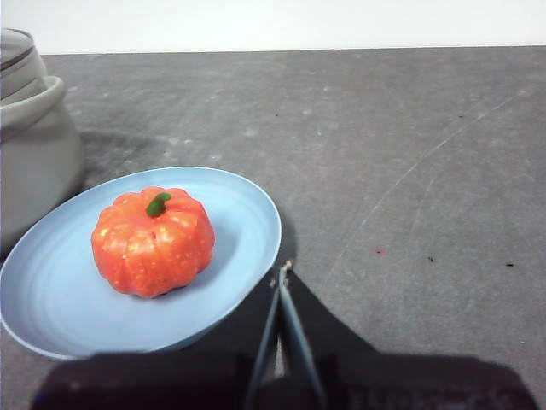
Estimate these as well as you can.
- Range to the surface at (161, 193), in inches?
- It's 10.4 in away.
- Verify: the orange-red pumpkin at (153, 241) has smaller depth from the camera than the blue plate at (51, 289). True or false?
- true
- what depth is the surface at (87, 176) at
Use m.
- It's about 0.413 m away.
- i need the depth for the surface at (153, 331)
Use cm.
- The depth is 24.8 cm.
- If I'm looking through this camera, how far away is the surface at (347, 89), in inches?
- The depth is 21.8 in.
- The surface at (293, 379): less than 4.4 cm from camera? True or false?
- false
